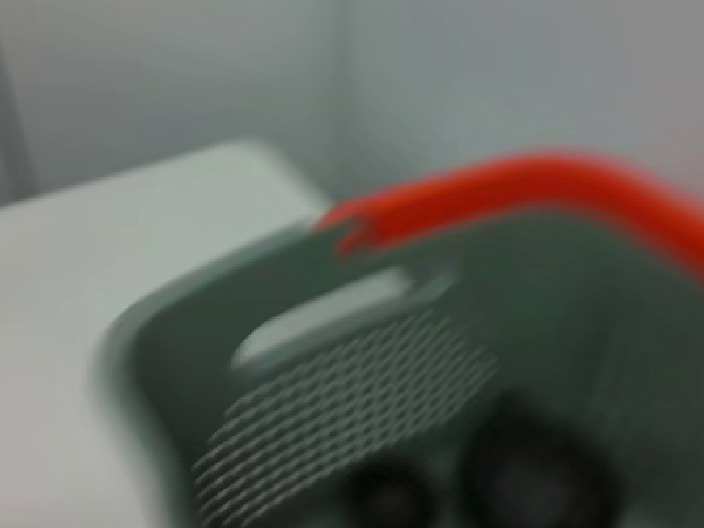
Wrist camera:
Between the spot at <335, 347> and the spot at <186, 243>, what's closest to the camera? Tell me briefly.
The spot at <335, 347>, it seems.
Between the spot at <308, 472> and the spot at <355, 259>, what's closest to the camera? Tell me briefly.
The spot at <355, 259>, it seems.
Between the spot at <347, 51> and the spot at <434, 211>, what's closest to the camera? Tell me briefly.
The spot at <434, 211>, it seems.
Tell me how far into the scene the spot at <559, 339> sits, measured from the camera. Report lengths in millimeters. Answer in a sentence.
The depth is 509 millimeters.
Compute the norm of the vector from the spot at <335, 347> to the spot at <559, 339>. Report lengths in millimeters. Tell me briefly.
136 millimeters or so.
